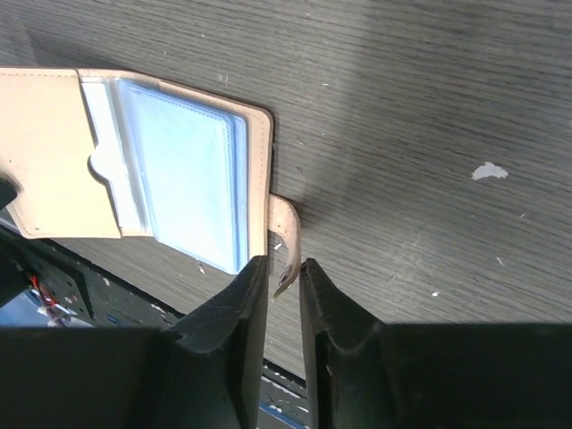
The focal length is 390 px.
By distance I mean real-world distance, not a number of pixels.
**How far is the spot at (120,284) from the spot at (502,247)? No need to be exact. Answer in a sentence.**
A straight line from the spot at (120,284) to the spot at (502,247) would be 11 in long.

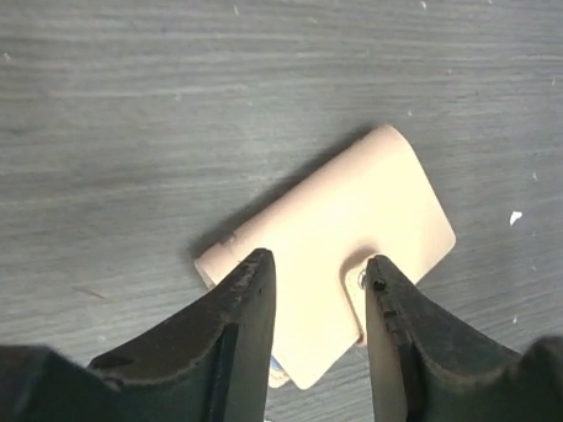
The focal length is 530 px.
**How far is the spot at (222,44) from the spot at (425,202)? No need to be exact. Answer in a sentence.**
A straight line from the spot at (222,44) to the spot at (425,202) would be 4 in long.

